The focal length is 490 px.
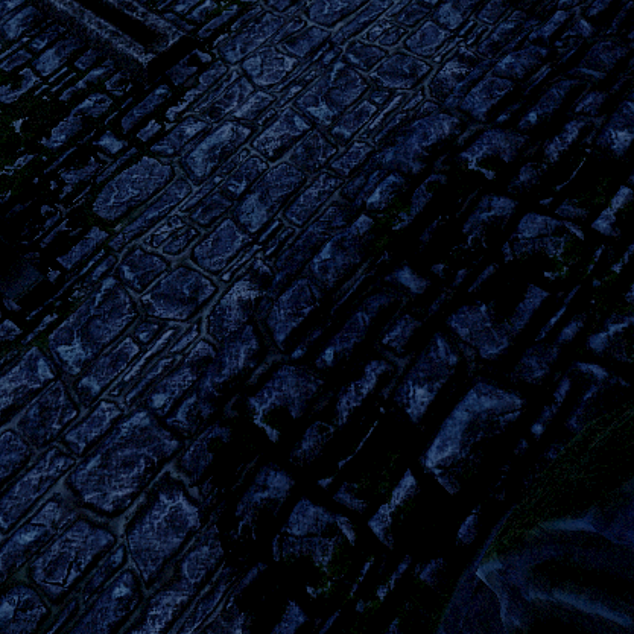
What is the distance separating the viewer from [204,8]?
6191mm

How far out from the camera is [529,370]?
11.3ft

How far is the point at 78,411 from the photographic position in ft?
14.3

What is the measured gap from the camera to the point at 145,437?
13.8 ft

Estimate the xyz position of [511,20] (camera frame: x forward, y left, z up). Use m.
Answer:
(5.54, -2.33, 3.55)

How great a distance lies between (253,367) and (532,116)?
11.3 feet

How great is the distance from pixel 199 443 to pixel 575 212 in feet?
12.0

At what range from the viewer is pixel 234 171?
16.9 ft

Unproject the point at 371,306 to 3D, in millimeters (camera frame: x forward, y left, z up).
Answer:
(3920, -453, 92)

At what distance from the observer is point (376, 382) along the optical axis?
3741mm

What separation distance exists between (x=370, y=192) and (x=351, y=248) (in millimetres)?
743

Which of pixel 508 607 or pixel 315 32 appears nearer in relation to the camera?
pixel 508 607

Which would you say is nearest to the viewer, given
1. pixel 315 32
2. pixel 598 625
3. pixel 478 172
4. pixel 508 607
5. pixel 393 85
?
pixel 598 625

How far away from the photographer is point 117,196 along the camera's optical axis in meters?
5.19

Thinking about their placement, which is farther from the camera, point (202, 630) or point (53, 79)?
point (53, 79)

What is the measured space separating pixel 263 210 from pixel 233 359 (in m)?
1.60

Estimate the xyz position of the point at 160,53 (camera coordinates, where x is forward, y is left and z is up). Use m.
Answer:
(5.76, 1.82, 3.10)

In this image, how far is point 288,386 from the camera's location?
3944mm

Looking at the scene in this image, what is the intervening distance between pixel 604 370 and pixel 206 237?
367 cm

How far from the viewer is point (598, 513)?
170cm

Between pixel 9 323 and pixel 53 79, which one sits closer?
pixel 9 323

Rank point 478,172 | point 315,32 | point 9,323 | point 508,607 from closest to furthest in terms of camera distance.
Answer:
point 508,607, point 478,172, point 9,323, point 315,32

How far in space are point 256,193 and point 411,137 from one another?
65.8 inches
